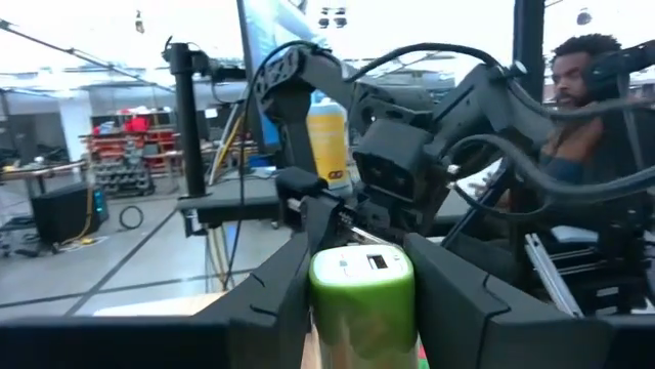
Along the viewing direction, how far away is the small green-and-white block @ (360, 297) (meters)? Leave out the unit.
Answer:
0.083
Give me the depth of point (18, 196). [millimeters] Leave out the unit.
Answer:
3720
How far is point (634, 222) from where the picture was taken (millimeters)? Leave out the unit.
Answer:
628
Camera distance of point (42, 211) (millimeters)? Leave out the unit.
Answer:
3408
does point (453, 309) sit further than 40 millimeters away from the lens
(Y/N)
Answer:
Y
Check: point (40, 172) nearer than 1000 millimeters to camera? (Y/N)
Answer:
N
